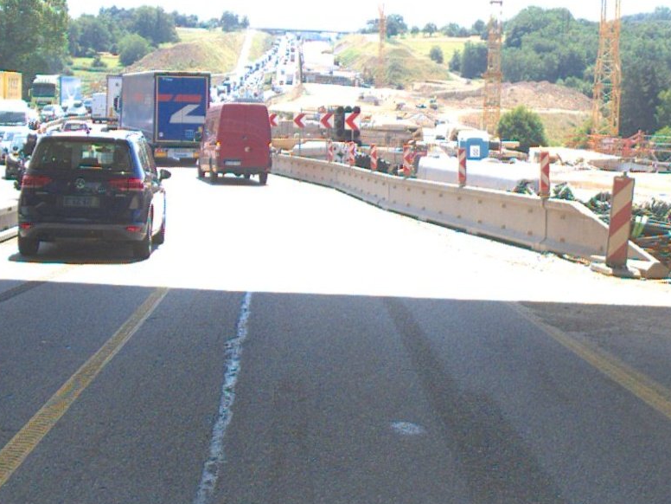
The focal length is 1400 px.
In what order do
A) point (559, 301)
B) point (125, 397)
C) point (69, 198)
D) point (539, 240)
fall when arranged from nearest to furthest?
point (125, 397), point (559, 301), point (69, 198), point (539, 240)

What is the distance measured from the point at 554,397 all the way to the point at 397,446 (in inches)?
73.5

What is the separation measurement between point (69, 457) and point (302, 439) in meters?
1.23

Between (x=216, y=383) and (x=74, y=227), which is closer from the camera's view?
(x=216, y=383)

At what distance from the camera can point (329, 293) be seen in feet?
49.9

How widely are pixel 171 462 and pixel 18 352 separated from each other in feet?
12.6

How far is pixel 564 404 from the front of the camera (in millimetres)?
8679

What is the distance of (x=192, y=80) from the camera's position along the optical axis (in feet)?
205

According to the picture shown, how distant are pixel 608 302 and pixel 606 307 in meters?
0.43

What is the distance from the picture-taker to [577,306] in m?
14.1

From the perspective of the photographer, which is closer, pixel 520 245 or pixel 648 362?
pixel 648 362

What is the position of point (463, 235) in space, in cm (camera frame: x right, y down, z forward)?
(229, -30, 2518)

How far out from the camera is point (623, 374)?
32.6 feet

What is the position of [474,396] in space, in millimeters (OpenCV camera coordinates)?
(875, 864, 8873)

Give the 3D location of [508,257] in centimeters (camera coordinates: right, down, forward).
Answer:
(248, 8, 2006)

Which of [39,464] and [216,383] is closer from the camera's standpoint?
[39,464]

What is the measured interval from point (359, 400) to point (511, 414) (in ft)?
3.29

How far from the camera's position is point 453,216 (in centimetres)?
2748

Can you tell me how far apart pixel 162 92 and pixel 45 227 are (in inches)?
1784

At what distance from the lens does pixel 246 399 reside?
8695 mm

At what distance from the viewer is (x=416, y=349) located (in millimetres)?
10913

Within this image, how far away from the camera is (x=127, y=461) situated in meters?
6.97

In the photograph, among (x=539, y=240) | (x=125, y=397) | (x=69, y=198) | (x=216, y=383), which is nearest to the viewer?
(x=125, y=397)
